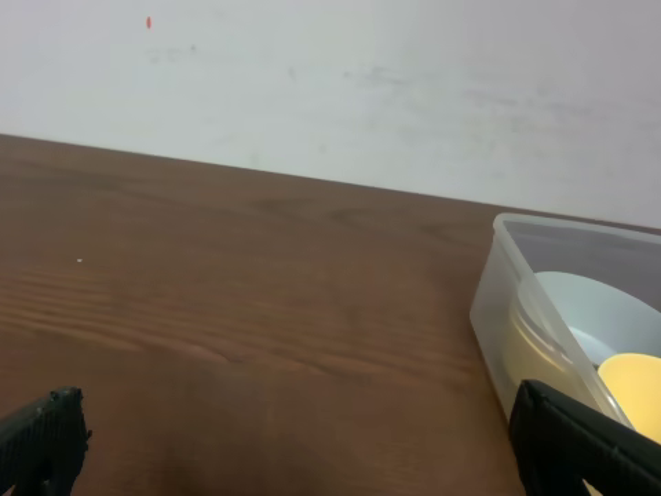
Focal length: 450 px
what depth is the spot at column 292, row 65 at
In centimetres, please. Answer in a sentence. The camera is separated from the spot at column 292, row 65 by 53.0 centimetres.
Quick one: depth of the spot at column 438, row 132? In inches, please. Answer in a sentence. Relative to the camera, the spot at column 438, row 132 sits at a depth of 22.8 inches.
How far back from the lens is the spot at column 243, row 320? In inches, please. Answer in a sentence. The camera sees the spot at column 243, row 320 at a depth of 14.0 inches.
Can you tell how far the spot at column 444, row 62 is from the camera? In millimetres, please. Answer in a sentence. The distance between the lens and the spot at column 444, row 62 is 533 millimetres.
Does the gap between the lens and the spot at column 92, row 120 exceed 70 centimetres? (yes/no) No
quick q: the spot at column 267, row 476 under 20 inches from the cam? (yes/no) Yes
